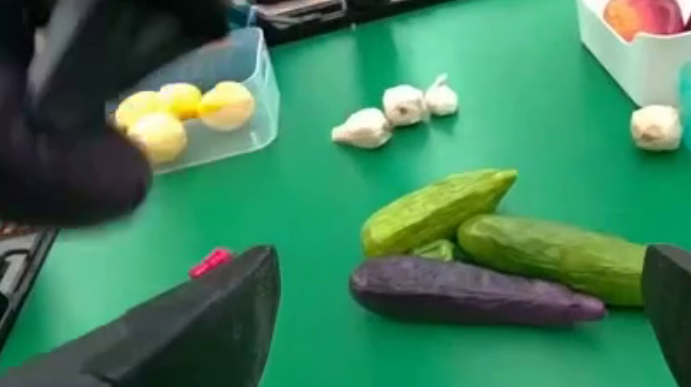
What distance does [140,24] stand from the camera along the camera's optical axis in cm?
18.1

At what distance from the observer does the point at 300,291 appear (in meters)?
0.46

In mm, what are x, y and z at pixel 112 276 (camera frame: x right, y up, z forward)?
(-209, -75, 541)

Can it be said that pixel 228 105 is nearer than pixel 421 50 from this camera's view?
Yes

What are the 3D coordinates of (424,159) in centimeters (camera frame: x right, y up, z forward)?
(7.9, 3.4, 54.4)

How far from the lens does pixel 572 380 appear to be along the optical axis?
330 millimetres

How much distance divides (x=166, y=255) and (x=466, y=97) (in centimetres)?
34.3

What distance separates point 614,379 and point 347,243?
9.27 inches

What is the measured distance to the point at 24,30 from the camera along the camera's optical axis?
19.7 centimetres

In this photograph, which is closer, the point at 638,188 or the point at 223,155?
the point at 638,188

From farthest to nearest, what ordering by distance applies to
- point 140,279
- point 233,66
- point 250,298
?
point 233,66 > point 140,279 > point 250,298

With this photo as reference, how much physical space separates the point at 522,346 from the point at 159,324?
1.073 feet

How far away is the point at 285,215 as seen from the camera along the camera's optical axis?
536mm

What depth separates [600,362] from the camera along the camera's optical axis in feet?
1.10

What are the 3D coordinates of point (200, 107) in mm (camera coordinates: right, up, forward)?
(-156, 95, 638)

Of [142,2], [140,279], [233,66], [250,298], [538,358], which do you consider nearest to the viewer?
[250,298]

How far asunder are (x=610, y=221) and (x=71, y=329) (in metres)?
0.45

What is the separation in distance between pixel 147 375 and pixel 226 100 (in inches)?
22.69

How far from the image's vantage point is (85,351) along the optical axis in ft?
0.23

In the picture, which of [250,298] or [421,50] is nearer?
[250,298]

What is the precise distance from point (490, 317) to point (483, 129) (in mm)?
237

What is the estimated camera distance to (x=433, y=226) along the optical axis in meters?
0.41

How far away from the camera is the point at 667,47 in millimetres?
441
